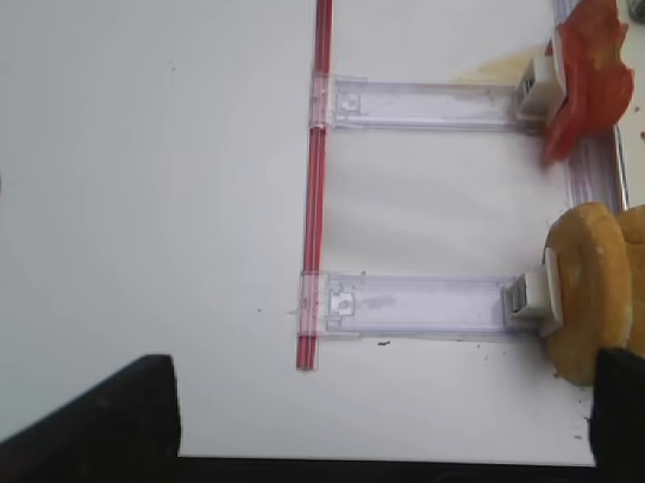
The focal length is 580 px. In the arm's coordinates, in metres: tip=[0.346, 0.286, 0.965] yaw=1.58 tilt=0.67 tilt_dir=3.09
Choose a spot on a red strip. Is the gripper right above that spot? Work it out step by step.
Red strip: pixel (324, 29)
Going straight down, the gripper lands at: (363, 418)
Error right in the picture ≈ -0.029 m
Error up in the picture ≈ 0.257 m
Picture right, in the arm's axes = (cos(yaw), sin(yaw)) = (cos(1.58), sin(1.58)) = (-0.009, 1.000)
Picture up, in the arm's axes = (-sin(yaw), cos(yaw)) = (-1.000, -0.009)
Move = error right × picture right + error up × picture up = -0.029 × (-0.009, 1.000) + 0.257 × (-1.000, -0.009) = (-0.257, -0.031) m
Target = tip + move = (0.346, 0.286) + (-0.257, -0.031) = (0.089, 0.255) m
Distance to move = √((-0.257)² + (-0.031)²) = 0.259 m
Lined up (within 0.02 m)? 0.259 ≥ 0.02, so no
